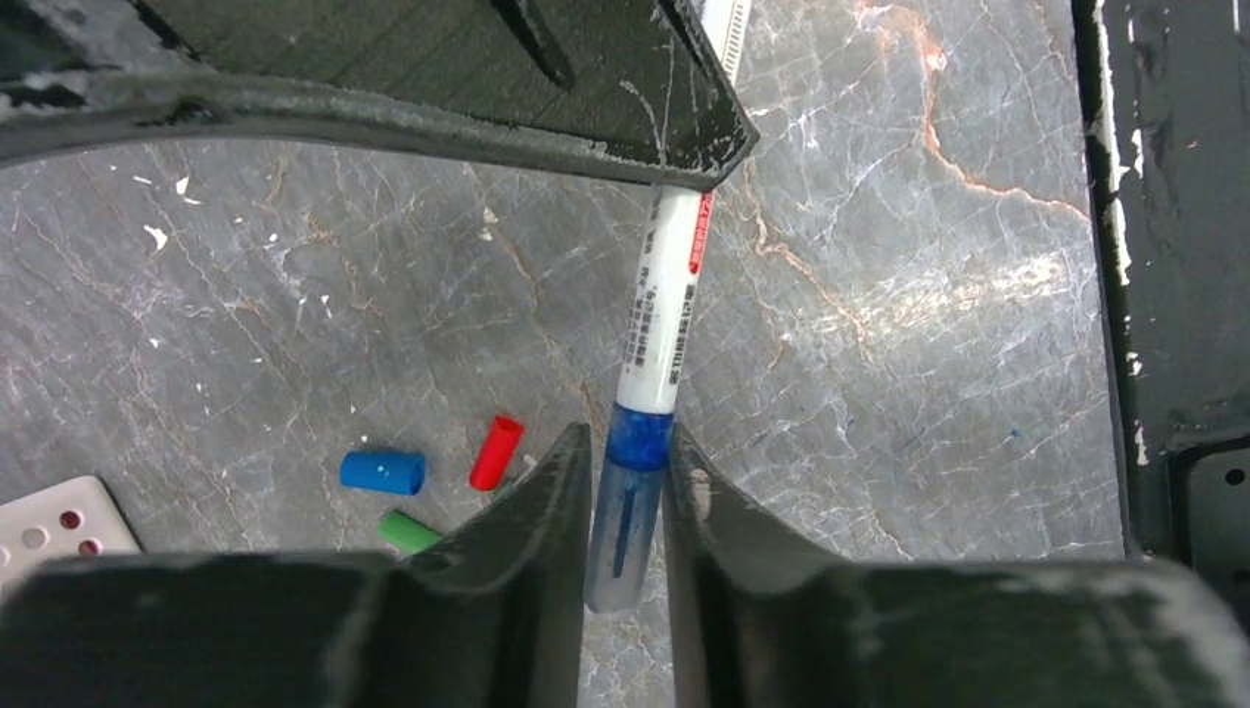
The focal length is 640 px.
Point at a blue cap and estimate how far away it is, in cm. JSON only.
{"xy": [370, 471], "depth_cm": 26.0}
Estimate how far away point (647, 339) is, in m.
0.114
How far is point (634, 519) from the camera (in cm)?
12.1
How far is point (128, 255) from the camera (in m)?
0.265
